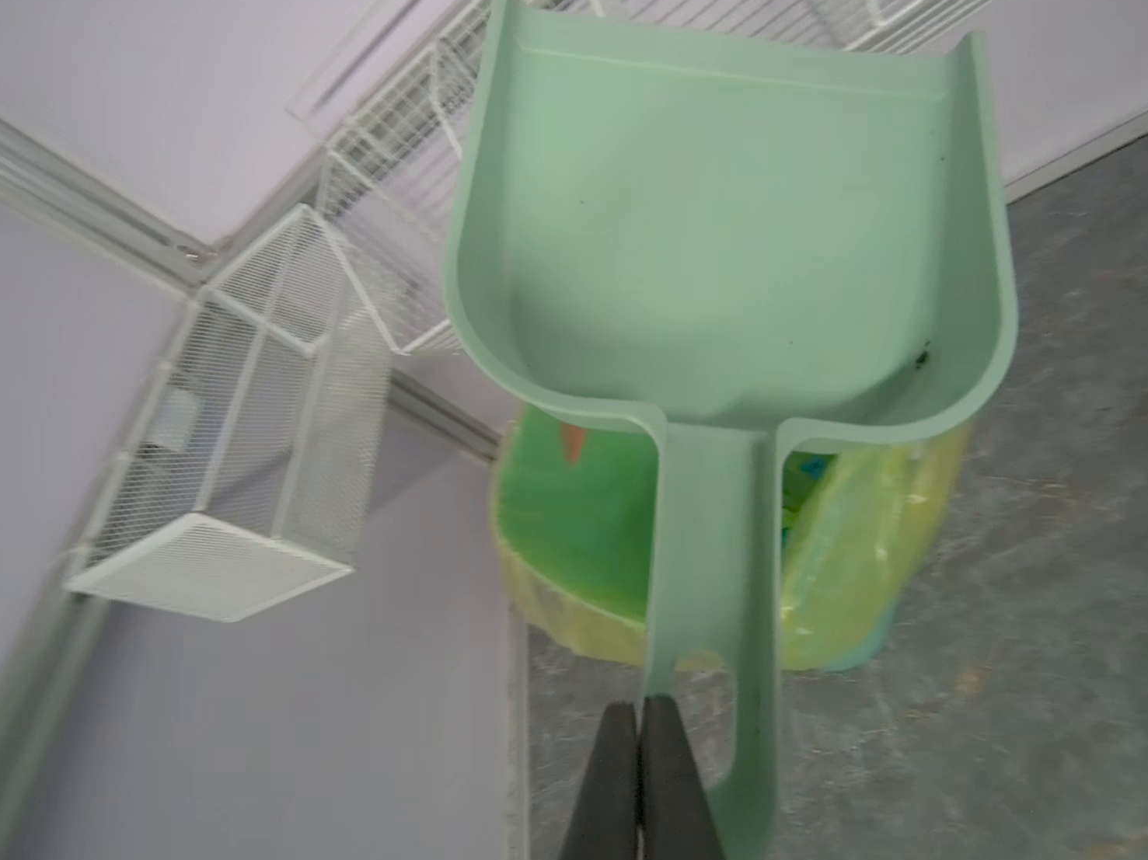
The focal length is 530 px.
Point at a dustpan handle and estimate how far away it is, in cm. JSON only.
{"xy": [714, 557], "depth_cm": 10.0}
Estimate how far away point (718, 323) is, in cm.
15.7
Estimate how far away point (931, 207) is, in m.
0.158
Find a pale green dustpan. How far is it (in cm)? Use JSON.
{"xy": [730, 269], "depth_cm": 15.9}
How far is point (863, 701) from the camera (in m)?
0.406
